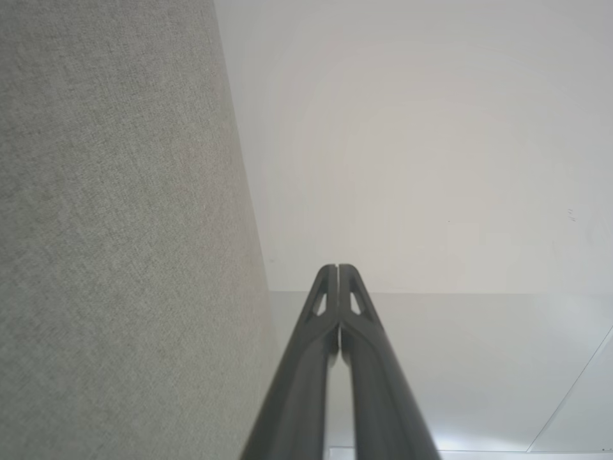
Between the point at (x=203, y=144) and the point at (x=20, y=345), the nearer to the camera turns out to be the point at (x=20, y=345).
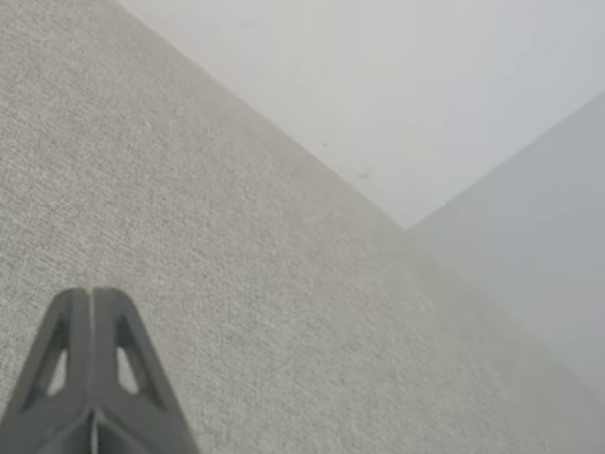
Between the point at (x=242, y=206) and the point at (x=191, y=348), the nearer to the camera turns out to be the point at (x=191, y=348).
